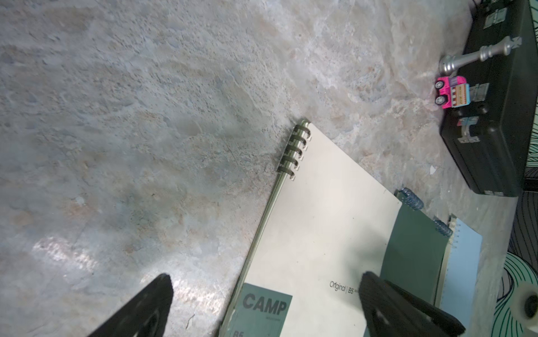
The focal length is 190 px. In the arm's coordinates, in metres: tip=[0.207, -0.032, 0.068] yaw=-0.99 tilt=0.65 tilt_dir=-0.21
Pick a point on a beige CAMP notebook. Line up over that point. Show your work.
Beige CAMP notebook: pixel (329, 218)
Where the gripper would land: (228, 238)
Offset right in the image ≈ 0.110 m
Offset up in the image ≈ 0.002 m
Image right, in the arm's axes = (cos(yaw), sin(yaw)) = (cos(-0.99), sin(-0.99)) = (0.549, -0.836)
Image up, in the arm's axes = (-sin(yaw), cos(yaw)) = (0.836, 0.549)
Move = offset right × image right + offset up × image up = 0.110 × (0.549, -0.836) + 0.002 × (0.836, 0.549) = (0.062, -0.091) m
Target = tip + move = (0.207, -0.032) + (0.062, -0.091) = (0.269, -0.123) m
Length of the move = √(0.062² + (-0.091)²) = 0.110 m
Lined up before moving (within 0.02 m)? 0.110 ≥ 0.02, so no
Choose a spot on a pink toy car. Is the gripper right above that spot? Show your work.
Pink toy car: pixel (452, 87)
Where the gripper would land: (228, 238)
Offset right in the image ≈ 0.346 m
Offset up in the image ≈ 0.164 m
Image right, in the arm's axes = (cos(yaw), sin(yaw)) = (cos(-0.99), sin(-0.99)) = (0.549, -0.836)
Image up, in the arm's axes = (-sin(yaw), cos(yaw)) = (0.836, 0.549)
Move = offset right × image right + offset up × image up = 0.346 × (0.549, -0.836) + 0.164 × (0.836, 0.549) = (0.327, -0.199) m
Target = tip + move = (0.207, -0.032) + (0.327, -0.199) = (0.534, -0.231) m
Length of the move = √(0.327² + (-0.199)²) = 0.383 m
Lined up (within 0.02 m)? 0.383 ≥ 0.02, so no
